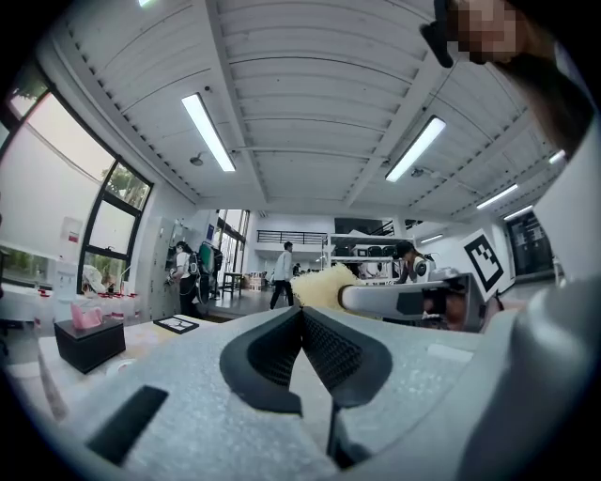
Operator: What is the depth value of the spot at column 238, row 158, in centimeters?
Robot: Estimated at 219.8 cm.
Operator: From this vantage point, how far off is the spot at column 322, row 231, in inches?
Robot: Its depth is about 224.1 in.
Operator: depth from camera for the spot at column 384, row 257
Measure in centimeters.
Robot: Estimated at 270.3 cm.
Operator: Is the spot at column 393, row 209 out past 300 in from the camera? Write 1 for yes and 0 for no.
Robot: 0
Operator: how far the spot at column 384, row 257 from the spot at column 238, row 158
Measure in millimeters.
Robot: The distance is about 3418 mm.
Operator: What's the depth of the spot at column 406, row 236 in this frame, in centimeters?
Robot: Around 335.5 cm.
